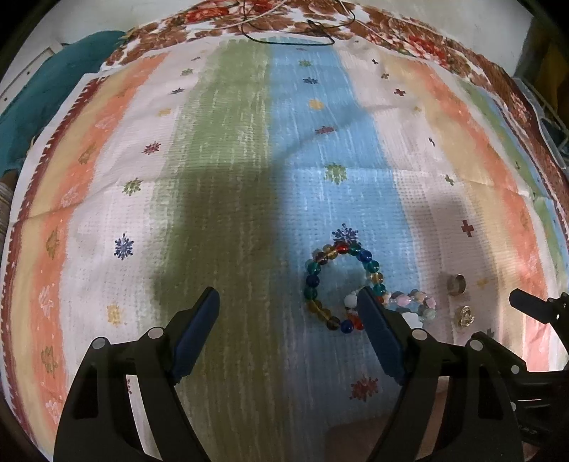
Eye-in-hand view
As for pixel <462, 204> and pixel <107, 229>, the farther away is pixel <462, 204>.
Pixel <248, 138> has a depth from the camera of 0.20 m.
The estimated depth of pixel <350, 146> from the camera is 0.20 m.
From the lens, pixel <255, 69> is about 0.25 m away.
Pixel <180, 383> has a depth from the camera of 0.11 m.
